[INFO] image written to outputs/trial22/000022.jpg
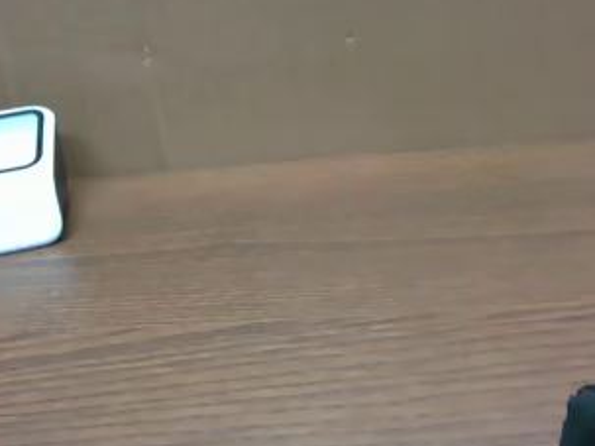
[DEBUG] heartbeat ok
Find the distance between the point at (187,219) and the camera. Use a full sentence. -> The point at (187,219) is at a depth of 54.7 centimetres.
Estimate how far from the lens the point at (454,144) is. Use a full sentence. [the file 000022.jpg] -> The distance between the lens and the point at (454,144) is 62.1 centimetres.
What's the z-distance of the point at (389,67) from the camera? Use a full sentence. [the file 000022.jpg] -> The point at (389,67) appears at a camera distance of 58.6 centimetres.
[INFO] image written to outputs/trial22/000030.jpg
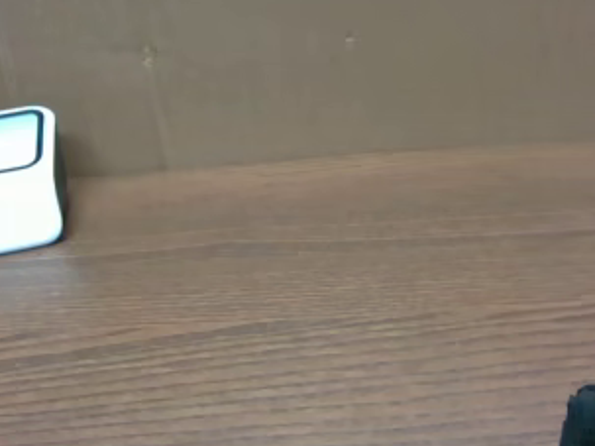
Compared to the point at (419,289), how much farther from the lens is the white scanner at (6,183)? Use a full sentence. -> The distance from the camera to the white scanner at (6,183) exceeds that to the point at (419,289) by 7.1 centimetres.
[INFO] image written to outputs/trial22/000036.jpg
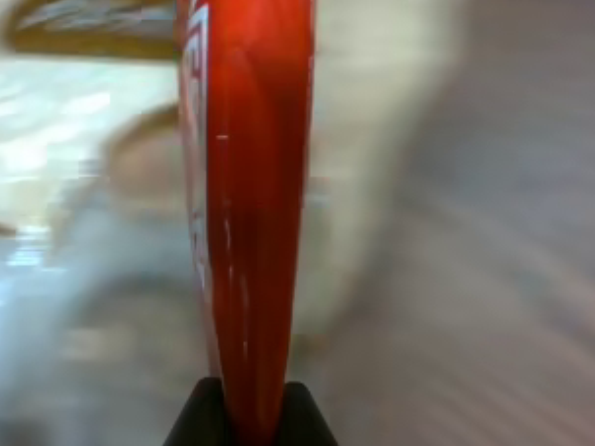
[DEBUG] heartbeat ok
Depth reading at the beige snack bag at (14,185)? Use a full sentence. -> Measured from the camera, the beige snack bag at (14,185) is 17.2 centimetres away.
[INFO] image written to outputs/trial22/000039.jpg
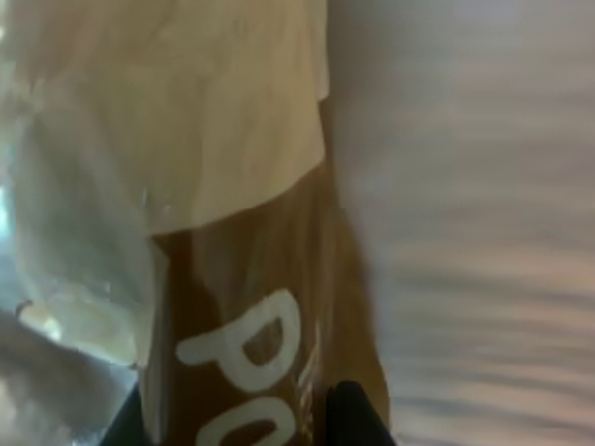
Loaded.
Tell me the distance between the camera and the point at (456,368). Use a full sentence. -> In this image, the depth of the point at (456,368) is roughly 14.1 centimetres.
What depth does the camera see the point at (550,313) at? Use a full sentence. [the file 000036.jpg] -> Seen from the camera, the point at (550,313) lies at a depth of 17.2 centimetres.
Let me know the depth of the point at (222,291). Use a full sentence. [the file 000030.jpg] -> The point at (222,291) has a depth from the camera of 44.6 centimetres.
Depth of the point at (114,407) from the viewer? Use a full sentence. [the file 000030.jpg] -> Measured from the camera, the point at (114,407) is 35.7 centimetres away.
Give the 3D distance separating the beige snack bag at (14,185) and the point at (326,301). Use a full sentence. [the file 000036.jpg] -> The 3D distance between the beige snack bag at (14,185) and the point at (326,301) comes to 9.2 centimetres.
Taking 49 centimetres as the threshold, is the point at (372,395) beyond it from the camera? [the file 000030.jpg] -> no
